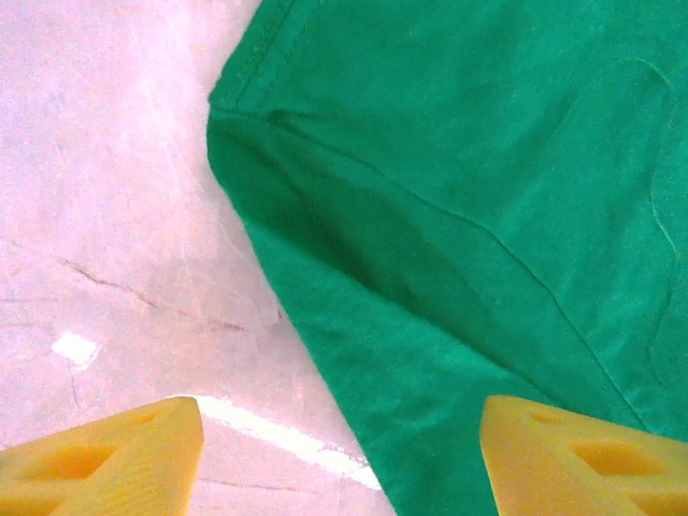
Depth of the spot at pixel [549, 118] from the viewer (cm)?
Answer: roughly 12.1 cm
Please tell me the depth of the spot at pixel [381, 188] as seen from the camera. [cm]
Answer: roughly 11.8 cm
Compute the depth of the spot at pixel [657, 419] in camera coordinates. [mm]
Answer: roughly 149 mm
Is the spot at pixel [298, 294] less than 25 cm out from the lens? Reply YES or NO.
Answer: YES
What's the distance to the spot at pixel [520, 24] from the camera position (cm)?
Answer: roughly 11.6 cm
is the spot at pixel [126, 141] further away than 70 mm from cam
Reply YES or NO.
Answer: YES
